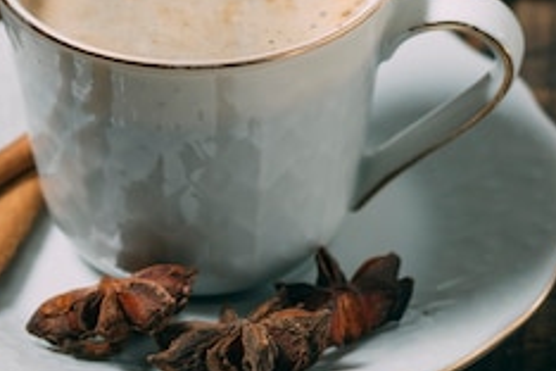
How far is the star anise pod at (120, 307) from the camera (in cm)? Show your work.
Edge pixels: (28, 331), (193, 273)
True span ≈ 3.1 cm
Span in the image = √((193 - 28)² + (331 - 273)²) = 175 px
Focal length ≈ 2180 px
Distance from the camera = focal length × true span / span in the image = 2180 × 3.1 / 175 = 38.6 cm
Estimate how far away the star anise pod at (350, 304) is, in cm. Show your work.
Edge pixels: (270, 299), (411, 299)
True span ≈ 2.5 cm
Span in the image = 411 - 270 = 141 px
Distance from the camera = focal length × true span / span in the image = 2180 × 2.5 / 141 = 38.7 cm
